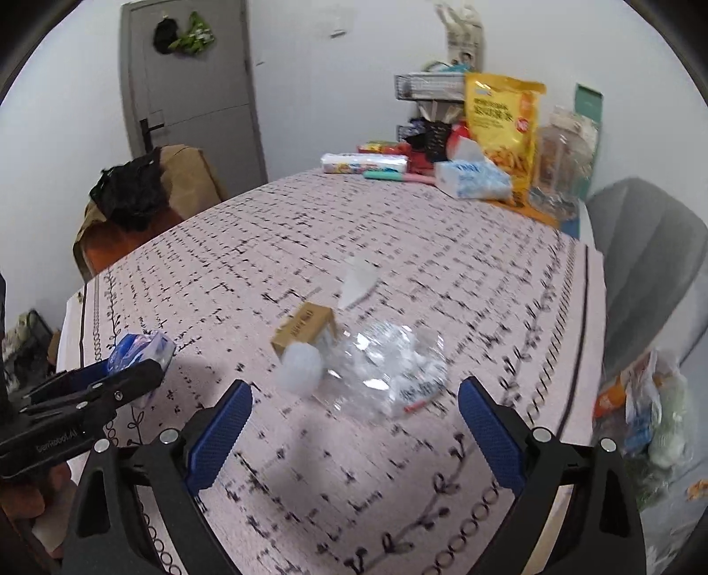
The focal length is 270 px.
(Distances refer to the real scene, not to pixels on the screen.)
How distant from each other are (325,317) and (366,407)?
6.8 centimetres

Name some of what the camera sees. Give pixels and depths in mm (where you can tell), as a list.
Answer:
- yellow snack bag [505, 128]: 451 mm
- small brown cardboard box [305, 330]: 181 mm
- pink patterned tablecloth [443, 274]: 273 mm
- clear jar [560, 164]
- grey chair [642, 248]
- white paper scrap [359, 281]: 268 mm

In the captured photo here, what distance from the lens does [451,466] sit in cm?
13.5

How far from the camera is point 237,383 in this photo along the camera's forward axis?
4.13 inches

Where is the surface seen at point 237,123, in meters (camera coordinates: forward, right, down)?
(1.395, -0.773, -1.196)

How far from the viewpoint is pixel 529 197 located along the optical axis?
0.436 m

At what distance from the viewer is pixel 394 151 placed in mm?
548

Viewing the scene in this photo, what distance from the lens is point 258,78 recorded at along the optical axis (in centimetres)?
123.3

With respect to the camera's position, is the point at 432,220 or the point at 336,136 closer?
the point at 432,220

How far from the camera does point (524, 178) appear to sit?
50.4 cm

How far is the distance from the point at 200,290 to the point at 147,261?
0.191 m

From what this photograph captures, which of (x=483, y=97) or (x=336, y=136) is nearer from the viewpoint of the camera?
(x=483, y=97)

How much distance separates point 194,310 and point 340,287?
0.513 feet

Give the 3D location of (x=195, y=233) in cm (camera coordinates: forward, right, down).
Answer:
(40.4, -27.6, -12.1)

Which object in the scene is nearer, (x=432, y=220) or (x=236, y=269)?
(x=236, y=269)

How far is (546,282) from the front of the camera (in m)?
0.257

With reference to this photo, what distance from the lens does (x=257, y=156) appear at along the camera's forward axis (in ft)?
5.415

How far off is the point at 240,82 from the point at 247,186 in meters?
0.785
